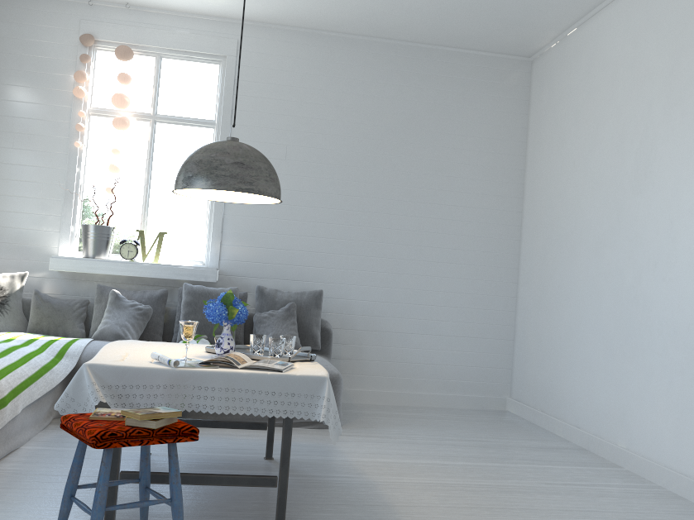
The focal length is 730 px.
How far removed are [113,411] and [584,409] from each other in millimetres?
4144

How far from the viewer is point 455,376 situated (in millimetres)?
7463

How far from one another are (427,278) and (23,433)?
4.07m

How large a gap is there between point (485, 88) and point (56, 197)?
4.38m

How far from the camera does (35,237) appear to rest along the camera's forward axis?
6911 mm

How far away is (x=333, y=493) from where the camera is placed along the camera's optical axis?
407 centimetres

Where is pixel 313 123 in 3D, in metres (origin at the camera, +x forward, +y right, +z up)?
(7.31, -0.34, 1.36)

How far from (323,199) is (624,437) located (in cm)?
356

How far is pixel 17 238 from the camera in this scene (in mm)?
6886

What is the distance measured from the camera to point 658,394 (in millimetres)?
4913

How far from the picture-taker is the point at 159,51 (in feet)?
23.4

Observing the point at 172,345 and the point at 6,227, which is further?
the point at 6,227

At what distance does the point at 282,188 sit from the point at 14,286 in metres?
2.57

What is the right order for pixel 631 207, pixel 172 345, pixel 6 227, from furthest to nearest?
pixel 6 227 → pixel 631 207 → pixel 172 345

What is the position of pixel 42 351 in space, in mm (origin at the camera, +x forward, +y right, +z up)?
(5533, -2272, -685)

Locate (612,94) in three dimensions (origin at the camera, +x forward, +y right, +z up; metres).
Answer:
(5.86, 2.14, 1.33)

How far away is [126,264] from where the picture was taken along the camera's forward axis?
674cm

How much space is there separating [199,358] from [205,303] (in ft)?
1.05

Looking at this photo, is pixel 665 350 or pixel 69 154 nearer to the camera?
pixel 665 350

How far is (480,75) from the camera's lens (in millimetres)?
7577

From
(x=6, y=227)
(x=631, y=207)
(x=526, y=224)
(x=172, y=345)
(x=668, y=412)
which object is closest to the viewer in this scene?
(x=172, y=345)

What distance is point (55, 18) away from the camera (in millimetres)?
6984

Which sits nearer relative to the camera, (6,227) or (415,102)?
(6,227)
